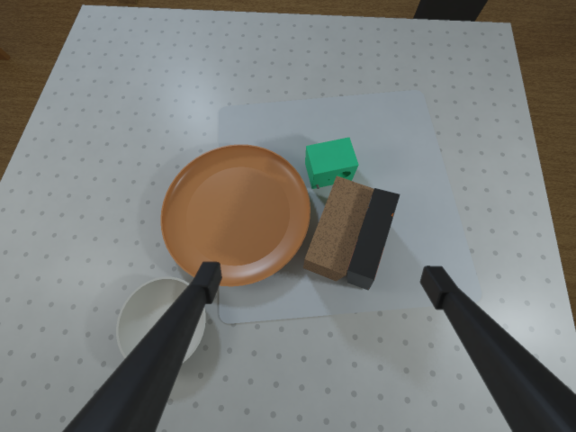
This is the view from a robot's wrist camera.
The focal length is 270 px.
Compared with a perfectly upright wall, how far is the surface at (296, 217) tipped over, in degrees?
70

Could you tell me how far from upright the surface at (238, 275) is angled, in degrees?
66

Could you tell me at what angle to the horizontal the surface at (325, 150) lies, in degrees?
0

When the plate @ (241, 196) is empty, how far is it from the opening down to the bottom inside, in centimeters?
2.0

